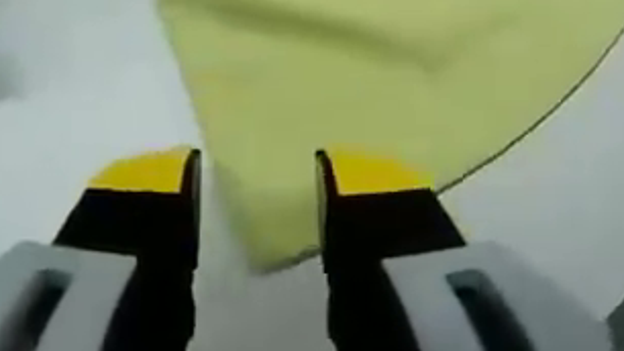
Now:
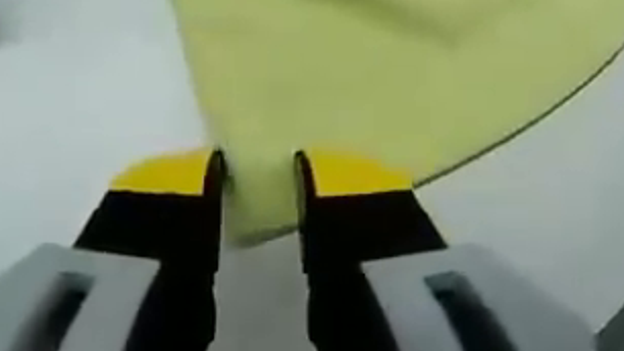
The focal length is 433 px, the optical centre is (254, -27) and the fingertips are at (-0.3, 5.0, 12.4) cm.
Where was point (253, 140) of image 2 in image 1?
[260, 176]
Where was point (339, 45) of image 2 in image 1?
[333, 83]
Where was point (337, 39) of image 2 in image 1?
[330, 78]
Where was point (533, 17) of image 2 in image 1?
[514, 34]
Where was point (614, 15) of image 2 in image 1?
[597, 21]
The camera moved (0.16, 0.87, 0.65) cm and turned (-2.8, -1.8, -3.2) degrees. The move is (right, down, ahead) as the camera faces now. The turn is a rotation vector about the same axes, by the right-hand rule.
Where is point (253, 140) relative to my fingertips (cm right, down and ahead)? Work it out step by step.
Same point in image 1: (260, 176)
Lens distortion: too large to triangulate
Depth by eye ≈ 12.4 cm
Right of the camera ≈ 0.0 cm
Down from the camera ≈ 5.1 cm
From the fingertips = (right, down, depth) − fingertips = (0.0, 5.1, 12.4) − (-0.3, 5.0, 12.4) = (0.3, 0.1, 0.0) cm
Is that point where the fingertips would close? yes
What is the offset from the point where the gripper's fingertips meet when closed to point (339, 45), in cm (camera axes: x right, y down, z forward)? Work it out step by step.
Same point in image 1: (333, 83)
Lens distortion: small
Corrected for the turn = (333, 83) rotated by (2.8, 1.8, 3.2) degrees = (340, 66)
Disparity in y = 66 − 45 = 21 px
Pixels from centre = 66 − (-27) = 93 px
Depth = (focal length × move down − pixels from centre × move ahead) ÷ disparity = (433 × 0.87 − 93 × 0.65) ÷ 21 = (376.71 − 60.45) ÷ 21 = 316.26 ÷ 21 = 15.1 cm
Right of the camera = (x − centre x) × depth ÷ focal length = (339 − 254) × 15.1 ÷ 433 = 3.0 cm
Down from the camera = (y − centre y) × depth ÷ focal length = (45 − (-27)) × 15.1 ÷ 433 = 2.5 cm
From the fingertips = (right, down, depth) − fingertips = (3.0, 2.5, 15.1) − (-0.3, 5.0, 12.4) = (3.3, -2.5, 2.7) cm
Is that point where the fingertips would close? no
